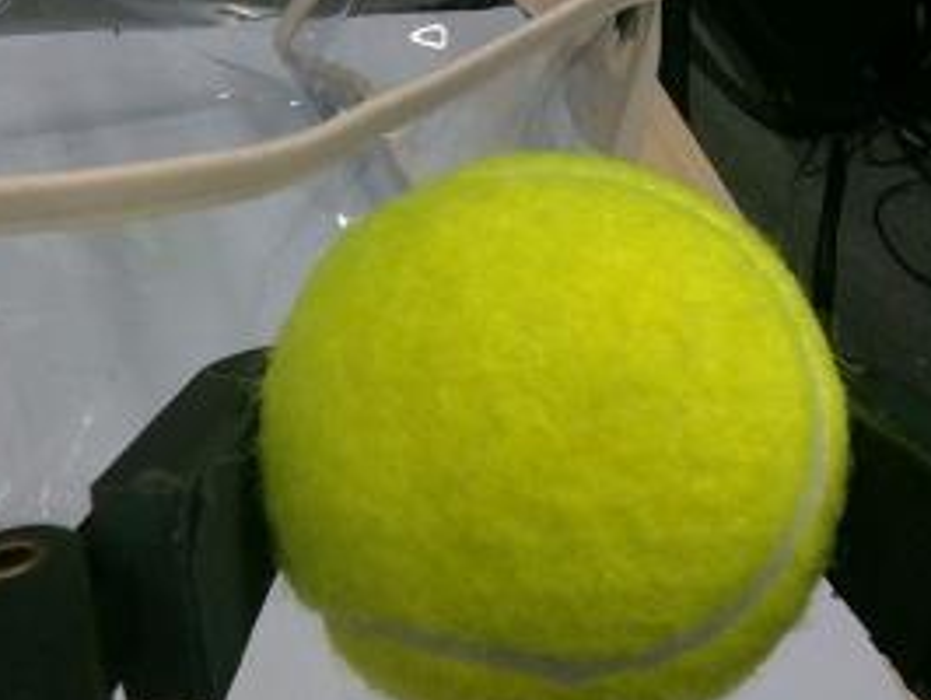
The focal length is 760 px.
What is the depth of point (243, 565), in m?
0.078
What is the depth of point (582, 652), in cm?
6.8
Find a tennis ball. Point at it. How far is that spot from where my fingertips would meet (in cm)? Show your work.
Where the fingertips would meet: at (531, 396), depth ≈ 11.2 cm
Tennis ball: at (558, 449), depth ≈ 6.8 cm
Forward = object depth - fingertip depth = 6.8 - 11.2 = -4.4 cm
Right of the fingertips ≈ -0.1 cm
Down from the fingertips ≈ 0.2 cm
Straight-line distance = sqrt(forward^2 + right^2 + down^2) = sqrt((-4.4)^2 + (-0.1)^2 + 0.2^2) = 4.4 cm
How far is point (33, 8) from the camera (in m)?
0.372
